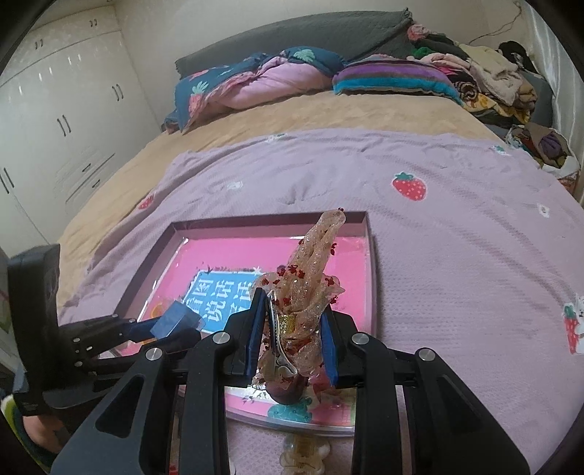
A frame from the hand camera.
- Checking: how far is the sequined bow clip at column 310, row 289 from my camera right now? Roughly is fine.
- 12 centimetres
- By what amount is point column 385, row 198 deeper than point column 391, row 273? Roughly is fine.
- 8 centimetres
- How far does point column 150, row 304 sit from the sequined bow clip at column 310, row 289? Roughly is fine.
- 27 centimetres
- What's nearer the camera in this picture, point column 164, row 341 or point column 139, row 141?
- point column 164, row 341
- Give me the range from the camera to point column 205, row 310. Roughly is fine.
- 24 centimetres
